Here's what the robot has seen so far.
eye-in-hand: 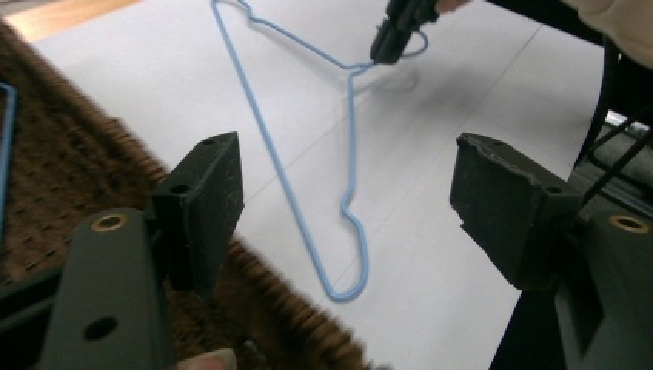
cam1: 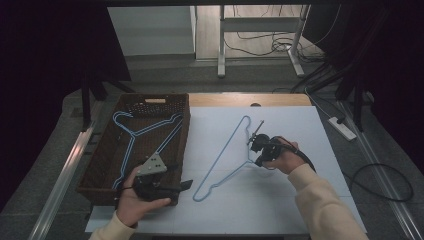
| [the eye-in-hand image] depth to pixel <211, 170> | 3.4 in |
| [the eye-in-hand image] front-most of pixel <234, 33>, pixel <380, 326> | pixel <380, 326> |
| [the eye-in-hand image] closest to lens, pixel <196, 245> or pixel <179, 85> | pixel <196, 245> |
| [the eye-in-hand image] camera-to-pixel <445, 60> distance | 15.7 in |
